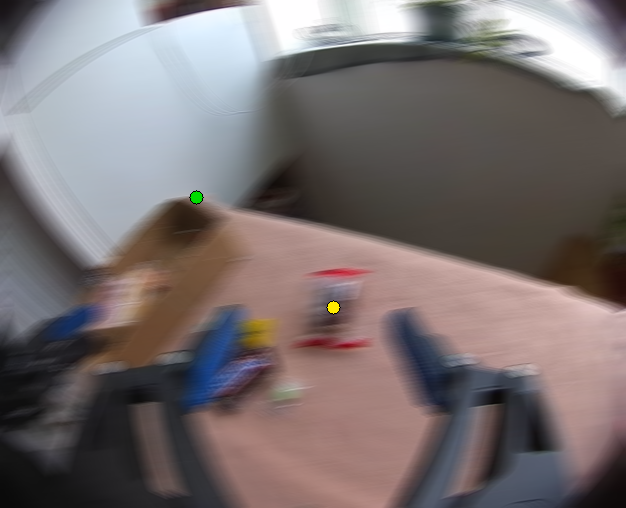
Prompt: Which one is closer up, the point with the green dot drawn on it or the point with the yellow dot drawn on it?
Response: The point with the yellow dot drawn on it

